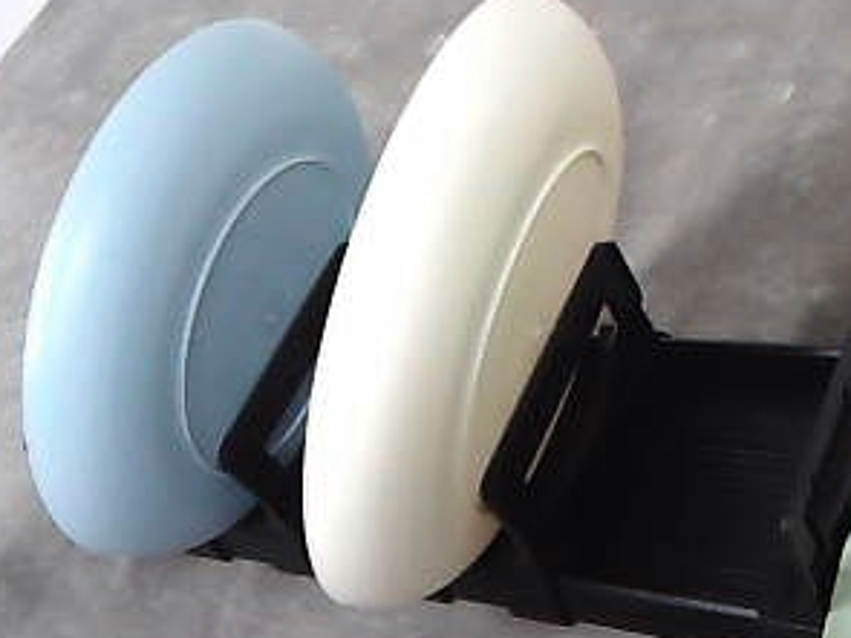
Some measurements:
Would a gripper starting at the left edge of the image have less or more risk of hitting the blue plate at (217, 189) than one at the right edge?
More.
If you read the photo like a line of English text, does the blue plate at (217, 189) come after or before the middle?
Before.
